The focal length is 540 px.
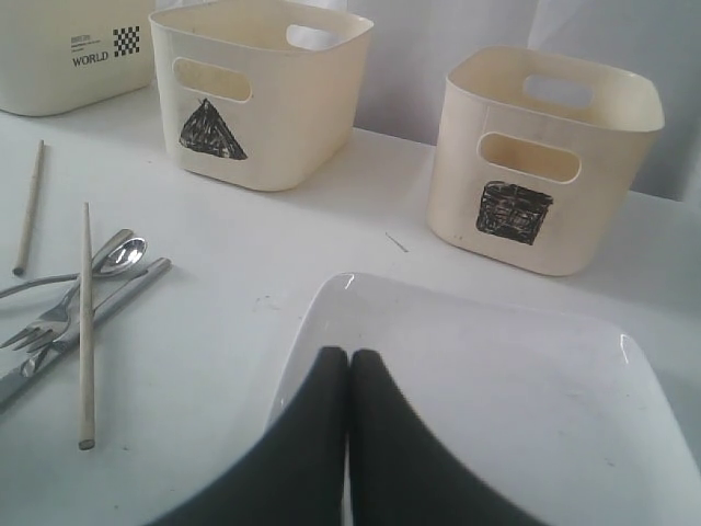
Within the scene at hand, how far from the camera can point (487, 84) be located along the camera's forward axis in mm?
617

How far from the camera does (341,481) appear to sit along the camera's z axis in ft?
0.29

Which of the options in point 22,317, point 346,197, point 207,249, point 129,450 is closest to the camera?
point 129,450

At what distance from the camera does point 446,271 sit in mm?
476

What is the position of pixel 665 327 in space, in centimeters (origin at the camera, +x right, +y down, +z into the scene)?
(25.5, 7.2, 44.0)

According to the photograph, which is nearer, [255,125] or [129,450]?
[129,450]

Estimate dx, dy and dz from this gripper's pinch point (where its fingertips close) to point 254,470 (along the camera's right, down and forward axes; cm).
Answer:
(-1.2, -0.1, -4.8)

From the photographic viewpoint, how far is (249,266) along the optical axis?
1.476 ft

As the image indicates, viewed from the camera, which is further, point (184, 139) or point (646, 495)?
point (184, 139)

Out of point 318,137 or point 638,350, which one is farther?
point 318,137

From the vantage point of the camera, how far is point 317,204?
21.84 inches

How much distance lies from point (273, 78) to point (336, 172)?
0.546 feet

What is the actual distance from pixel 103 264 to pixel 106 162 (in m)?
0.20

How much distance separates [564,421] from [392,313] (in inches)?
5.39

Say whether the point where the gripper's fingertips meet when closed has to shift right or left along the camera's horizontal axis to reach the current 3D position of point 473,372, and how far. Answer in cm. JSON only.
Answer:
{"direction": "right", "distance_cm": 8.7}

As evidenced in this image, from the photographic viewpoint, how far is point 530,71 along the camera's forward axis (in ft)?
2.07

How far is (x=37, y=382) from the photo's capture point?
1.075 feet

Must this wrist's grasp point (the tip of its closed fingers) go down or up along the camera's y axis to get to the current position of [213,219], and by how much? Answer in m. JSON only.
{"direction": "up", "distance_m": 0.049}

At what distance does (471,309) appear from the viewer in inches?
16.68

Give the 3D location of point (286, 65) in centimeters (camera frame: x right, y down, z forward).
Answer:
(-5.5, -15.1, 47.3)

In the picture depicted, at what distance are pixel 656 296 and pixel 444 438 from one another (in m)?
0.27

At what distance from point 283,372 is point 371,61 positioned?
0.54 metres

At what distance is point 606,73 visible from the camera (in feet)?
1.95

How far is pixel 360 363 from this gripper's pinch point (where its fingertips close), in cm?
1.6

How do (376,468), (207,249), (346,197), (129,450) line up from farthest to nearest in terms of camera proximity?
1. (346,197)
2. (207,249)
3. (129,450)
4. (376,468)

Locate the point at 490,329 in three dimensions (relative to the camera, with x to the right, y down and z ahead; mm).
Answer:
(107, 69, 412)

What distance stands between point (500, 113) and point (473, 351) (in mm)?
180
